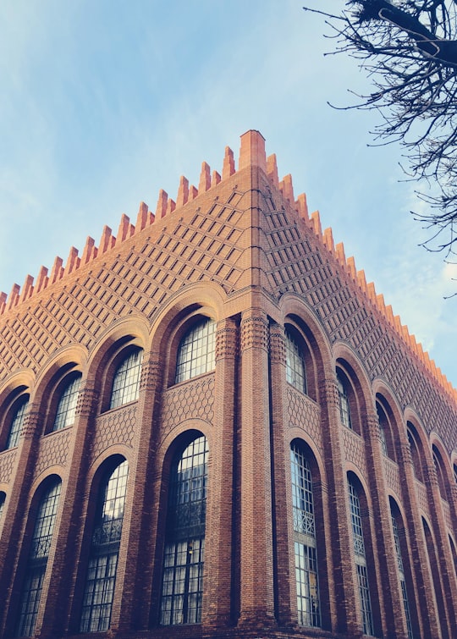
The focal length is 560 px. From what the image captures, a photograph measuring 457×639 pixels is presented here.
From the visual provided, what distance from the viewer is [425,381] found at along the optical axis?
26.4 meters

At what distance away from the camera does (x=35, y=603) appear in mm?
15789

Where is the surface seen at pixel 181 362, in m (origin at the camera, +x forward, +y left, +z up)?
(16.61, 1.38, -1.27)

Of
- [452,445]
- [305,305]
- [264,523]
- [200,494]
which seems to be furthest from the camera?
[452,445]

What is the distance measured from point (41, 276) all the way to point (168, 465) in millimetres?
12608

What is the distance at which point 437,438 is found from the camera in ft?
82.6

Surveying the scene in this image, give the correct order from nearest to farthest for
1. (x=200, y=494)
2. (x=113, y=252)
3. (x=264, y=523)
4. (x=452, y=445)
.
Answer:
(x=264, y=523), (x=200, y=494), (x=113, y=252), (x=452, y=445)

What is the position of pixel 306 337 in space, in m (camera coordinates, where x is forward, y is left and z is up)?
(17.66, -2.45, -0.56)

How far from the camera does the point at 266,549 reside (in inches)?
448

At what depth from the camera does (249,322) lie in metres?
14.3

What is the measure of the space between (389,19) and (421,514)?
18290mm

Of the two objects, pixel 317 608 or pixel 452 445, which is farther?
pixel 452 445

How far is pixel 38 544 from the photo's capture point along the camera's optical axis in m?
16.8

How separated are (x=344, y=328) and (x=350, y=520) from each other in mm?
6876

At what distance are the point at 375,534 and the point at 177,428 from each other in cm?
708

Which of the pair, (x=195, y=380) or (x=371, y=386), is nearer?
(x=195, y=380)

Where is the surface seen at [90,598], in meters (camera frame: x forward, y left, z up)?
(14.64, 3.59, -7.25)

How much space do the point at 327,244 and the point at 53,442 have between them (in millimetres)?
12137

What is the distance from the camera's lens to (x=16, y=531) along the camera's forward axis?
17.0m

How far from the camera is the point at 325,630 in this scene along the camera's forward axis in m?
13.2

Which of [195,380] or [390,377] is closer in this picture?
[195,380]

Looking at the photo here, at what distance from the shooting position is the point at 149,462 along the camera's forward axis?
48.1ft

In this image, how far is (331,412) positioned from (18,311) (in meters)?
14.3
